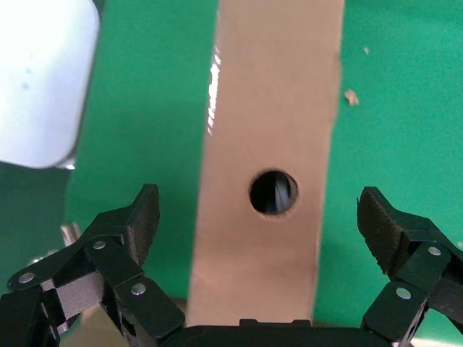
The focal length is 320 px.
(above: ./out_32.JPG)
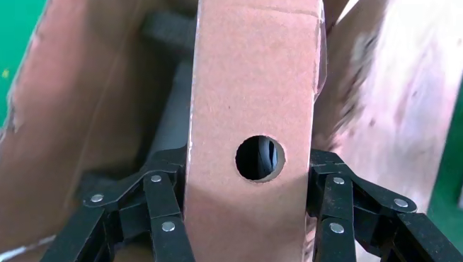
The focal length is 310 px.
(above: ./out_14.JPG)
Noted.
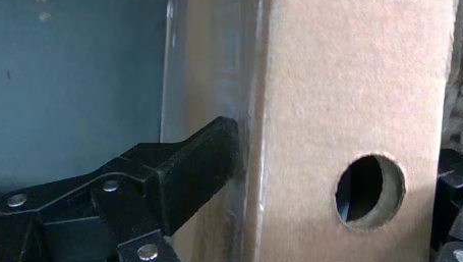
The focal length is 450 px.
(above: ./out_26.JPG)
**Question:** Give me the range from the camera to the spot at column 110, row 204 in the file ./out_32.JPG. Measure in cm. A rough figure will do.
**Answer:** 34 cm.

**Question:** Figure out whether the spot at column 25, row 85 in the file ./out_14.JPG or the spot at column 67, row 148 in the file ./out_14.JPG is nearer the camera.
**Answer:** It looks like the spot at column 25, row 85 in the file ./out_14.JPG is nearer.

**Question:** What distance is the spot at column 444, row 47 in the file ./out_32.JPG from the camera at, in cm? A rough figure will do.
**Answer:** Estimated at 33 cm.

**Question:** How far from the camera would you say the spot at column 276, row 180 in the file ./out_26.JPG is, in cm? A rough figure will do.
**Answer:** 11 cm from the camera.

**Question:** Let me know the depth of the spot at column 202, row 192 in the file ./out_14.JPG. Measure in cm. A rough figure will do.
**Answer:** About 12 cm.

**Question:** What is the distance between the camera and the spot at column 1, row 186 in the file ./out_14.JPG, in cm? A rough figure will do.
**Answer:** 31 cm or so.

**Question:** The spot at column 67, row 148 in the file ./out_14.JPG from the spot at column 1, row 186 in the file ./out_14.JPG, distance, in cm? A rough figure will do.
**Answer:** About 9 cm apart.

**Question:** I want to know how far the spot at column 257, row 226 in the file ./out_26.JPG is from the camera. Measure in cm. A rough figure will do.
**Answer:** Maybe 11 cm.

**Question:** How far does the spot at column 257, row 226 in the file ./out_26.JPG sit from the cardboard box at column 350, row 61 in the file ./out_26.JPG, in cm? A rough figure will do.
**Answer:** I'd say 5 cm.

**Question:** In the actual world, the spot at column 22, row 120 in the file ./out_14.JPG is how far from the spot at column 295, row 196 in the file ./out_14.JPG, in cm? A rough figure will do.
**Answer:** Estimated: 29 cm.

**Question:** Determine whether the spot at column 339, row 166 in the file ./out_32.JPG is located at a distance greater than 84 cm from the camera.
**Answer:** nope

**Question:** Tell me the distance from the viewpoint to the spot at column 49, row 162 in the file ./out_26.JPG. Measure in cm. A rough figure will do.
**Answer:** 35 cm or so.

